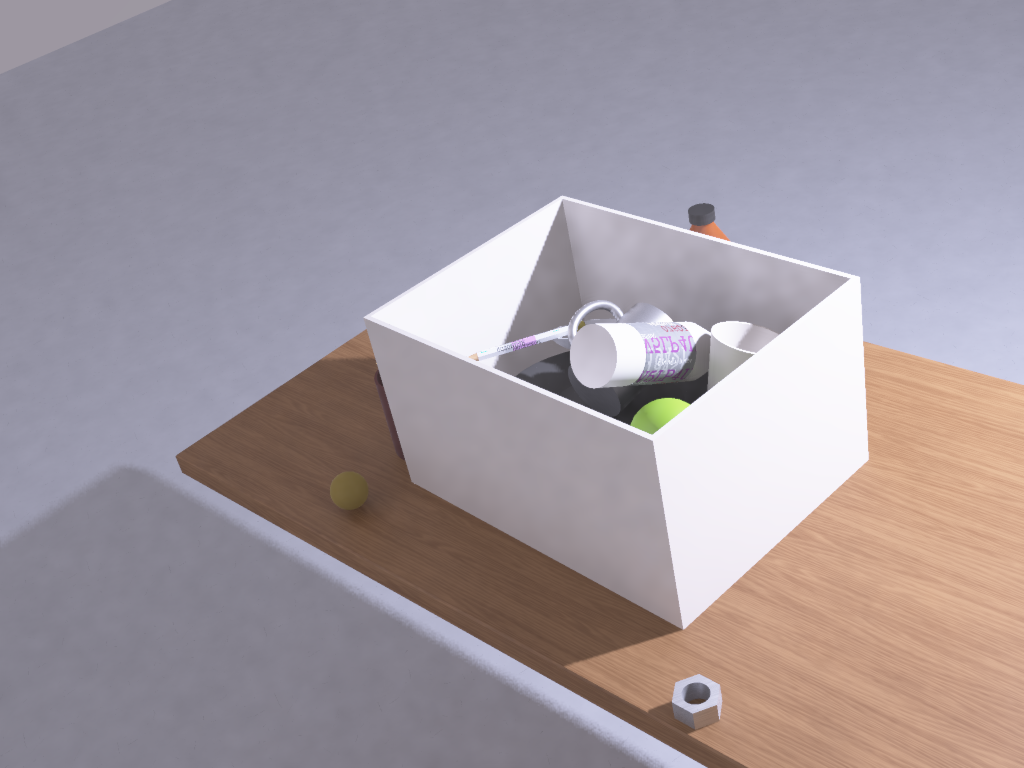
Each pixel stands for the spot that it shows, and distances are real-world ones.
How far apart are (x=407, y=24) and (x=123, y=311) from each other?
2083mm

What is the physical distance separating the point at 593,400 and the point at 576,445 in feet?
0.55

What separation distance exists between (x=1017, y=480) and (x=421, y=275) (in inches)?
84.25

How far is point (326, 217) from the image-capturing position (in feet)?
11.99

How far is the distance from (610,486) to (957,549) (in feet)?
1.12

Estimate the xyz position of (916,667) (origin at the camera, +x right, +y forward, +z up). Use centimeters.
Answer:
(34.6, 110.9, -24.3)

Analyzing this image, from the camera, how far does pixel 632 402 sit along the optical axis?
4.446 feet

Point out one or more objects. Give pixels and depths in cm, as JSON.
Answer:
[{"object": "ball", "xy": [349, 490], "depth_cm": 141.7}, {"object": "pencil", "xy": [523, 343], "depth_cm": 142.5}]

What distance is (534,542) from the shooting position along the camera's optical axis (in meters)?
1.32

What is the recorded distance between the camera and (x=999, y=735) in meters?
1.04

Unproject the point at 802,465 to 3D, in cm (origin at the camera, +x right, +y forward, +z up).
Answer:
(28.2, 125.8, -7.9)

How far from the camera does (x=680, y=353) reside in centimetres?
124.4

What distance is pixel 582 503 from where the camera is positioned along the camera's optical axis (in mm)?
1213

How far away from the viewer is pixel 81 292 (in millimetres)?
3553

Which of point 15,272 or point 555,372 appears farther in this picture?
point 15,272

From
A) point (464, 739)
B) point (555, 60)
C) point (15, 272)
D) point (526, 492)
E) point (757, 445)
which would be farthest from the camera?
point (555, 60)

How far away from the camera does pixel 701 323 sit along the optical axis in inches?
56.01
